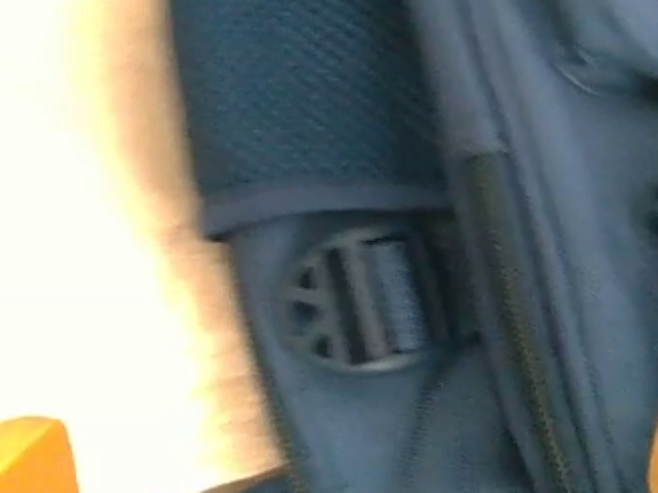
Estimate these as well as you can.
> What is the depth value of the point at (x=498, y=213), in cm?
Roughly 16.6cm
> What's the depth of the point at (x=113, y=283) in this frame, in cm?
Roughly 20.0cm
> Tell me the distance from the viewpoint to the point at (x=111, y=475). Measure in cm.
Roughly 19.7cm
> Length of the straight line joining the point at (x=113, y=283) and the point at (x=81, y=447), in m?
Roughly 0.039m
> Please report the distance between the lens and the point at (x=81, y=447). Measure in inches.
Roughly 7.7in
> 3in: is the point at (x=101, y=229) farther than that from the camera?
Yes
